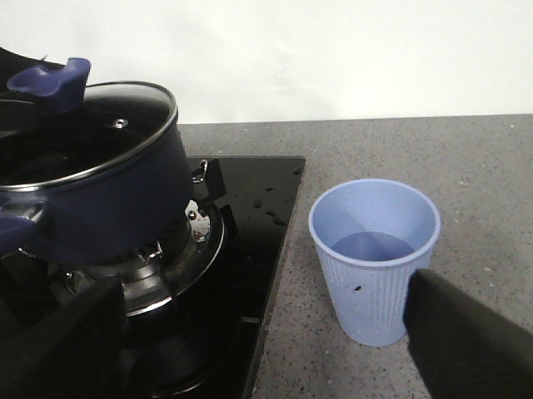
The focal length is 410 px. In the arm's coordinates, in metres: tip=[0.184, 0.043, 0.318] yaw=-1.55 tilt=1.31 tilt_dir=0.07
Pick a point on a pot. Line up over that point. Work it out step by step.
Pot: at (95, 172)
Where the gripper would land: below the picture
Gap right in the picture ≈ -0.127 m
Gap up in the picture ≈ 0.162 m
Picture right, in the arm's axes = (cos(yaw), sin(yaw)) = (cos(-1.55), sin(-1.55)) = (0.021, -1.000)
Picture up, in the arm's axes = (-sin(yaw), cos(yaw)) = (1.000, 0.021)
Move = gap right × picture right + gap up × picture up = -0.127 × (0.021, -1.000) + 0.162 × (1.000, 0.021) = (0.159, 0.130) m
Goal = tip + move = (0.184, 0.043) + (0.159, 0.130) = (0.343, 0.173) m
Length of the move = √(0.159² + 0.130²) = 0.205 m
Lined up to begin with (within 0.02 m)? 0.205 ≥ 0.02, so no
